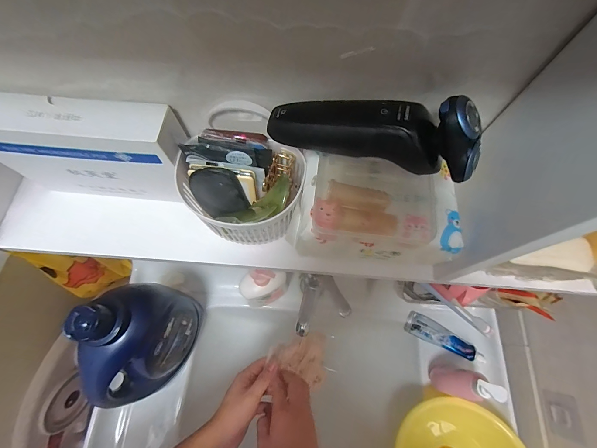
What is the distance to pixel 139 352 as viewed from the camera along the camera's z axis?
1.355ft

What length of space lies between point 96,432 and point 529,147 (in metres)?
0.745

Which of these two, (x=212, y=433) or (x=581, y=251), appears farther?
(x=212, y=433)

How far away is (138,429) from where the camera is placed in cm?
54.6

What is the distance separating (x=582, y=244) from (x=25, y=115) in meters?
0.513

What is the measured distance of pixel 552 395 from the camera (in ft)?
1.654

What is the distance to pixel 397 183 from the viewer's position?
0.259m

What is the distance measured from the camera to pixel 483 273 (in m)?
0.324

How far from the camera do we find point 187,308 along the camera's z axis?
1.726 ft

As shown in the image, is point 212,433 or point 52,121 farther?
point 212,433

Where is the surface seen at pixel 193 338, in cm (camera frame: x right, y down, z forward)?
(-21.5, 23.3, 57.8)

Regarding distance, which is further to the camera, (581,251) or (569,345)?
(569,345)

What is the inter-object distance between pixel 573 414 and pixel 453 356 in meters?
0.192

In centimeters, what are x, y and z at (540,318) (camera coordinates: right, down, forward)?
(46.2, 18.1, 54.1)

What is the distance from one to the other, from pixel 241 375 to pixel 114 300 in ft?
0.753

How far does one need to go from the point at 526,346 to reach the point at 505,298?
0.459 feet

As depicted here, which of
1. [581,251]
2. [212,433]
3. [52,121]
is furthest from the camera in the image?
[212,433]

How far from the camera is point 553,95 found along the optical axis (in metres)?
0.180

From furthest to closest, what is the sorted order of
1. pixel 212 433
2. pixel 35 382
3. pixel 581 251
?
pixel 35 382
pixel 212 433
pixel 581 251

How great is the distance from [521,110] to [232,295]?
0.622m

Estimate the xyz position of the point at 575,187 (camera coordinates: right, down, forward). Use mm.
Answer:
(158, -21, 162)

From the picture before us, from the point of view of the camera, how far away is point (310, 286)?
54.1cm

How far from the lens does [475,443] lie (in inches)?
20.60
